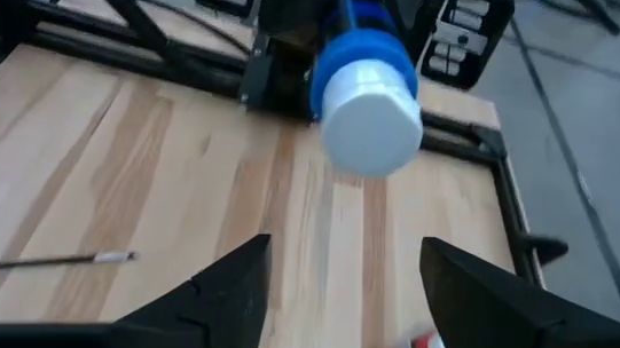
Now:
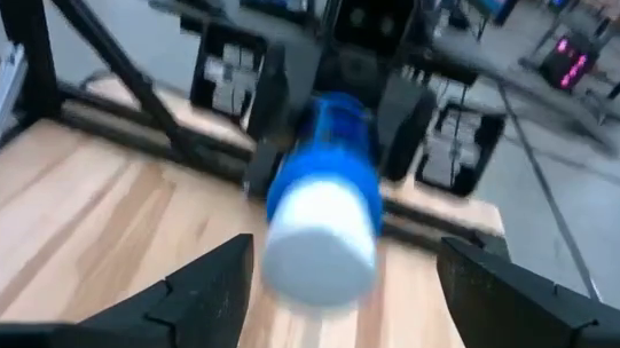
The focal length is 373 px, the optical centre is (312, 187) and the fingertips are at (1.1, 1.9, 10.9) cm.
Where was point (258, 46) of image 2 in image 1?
out of view
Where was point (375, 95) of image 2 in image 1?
out of view
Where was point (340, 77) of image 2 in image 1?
out of view
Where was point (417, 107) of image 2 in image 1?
out of view
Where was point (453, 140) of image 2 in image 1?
[460, 26]
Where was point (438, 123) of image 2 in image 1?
[447, 8]
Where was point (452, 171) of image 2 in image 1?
[457, 60]
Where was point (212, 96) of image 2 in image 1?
out of view
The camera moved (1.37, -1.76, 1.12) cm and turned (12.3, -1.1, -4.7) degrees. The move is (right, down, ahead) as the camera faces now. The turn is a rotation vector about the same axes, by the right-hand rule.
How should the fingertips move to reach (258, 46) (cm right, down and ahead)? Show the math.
In image 1: out of view, so can't triangulate
Depth by eye: about 22.1 cm
Right of the camera = (x - centre x) * depth / focal length = (258 - 312) * 22.1 / 373 = -3.2 cm
Down from the camera = (y - centre y) * depth / focal length = (46 - 187) * 22.1 / 373 = -8.4 cm
Offset = (right, down, depth) - fingertips = (-3.2, -8.4, 22.1) - (1.1, 1.9, 10.9) = (-4.3, -10.3, 11.2) cm
Between the fingers? no
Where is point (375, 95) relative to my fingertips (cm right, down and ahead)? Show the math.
In image 1: out of view, so can't triangulate
Depth by eye: about 21.2 cm
Right of the camera = (x - centre x) * depth / focal length = (375 - 312) * 21.2 / 373 = 3.6 cm
Down from the camera = (y - centre y) * depth / focal length = (95 - 187) * 21.2 / 373 = -5.2 cm
Offset = (right, down, depth) - fingertips = (3.6, -5.2, 21.2) - (1.1, 1.9, 10.9) = (2.5, -7.1, 10.3) cm
Between the fingers? no
